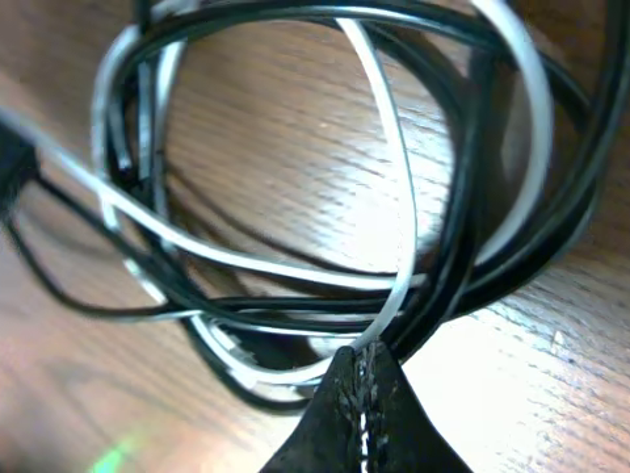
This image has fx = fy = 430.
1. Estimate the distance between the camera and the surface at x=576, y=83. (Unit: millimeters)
About 73 mm from the camera.
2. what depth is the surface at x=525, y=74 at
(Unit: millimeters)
It's 74 mm away.
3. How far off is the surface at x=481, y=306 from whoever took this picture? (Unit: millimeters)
About 95 mm from the camera.
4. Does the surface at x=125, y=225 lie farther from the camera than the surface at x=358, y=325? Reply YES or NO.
YES
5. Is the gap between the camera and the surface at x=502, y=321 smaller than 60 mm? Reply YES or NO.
NO
